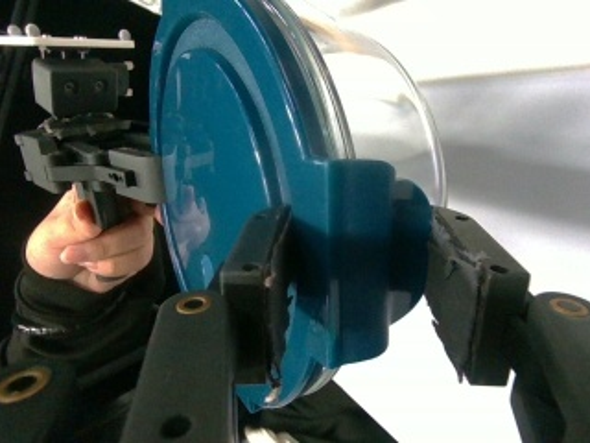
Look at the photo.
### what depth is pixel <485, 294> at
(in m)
0.069

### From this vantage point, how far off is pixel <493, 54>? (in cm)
25.6

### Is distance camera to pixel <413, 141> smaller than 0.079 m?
No

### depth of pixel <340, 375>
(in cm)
32.5

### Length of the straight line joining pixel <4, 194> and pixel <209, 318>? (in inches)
47.6

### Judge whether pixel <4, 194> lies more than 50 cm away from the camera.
Yes

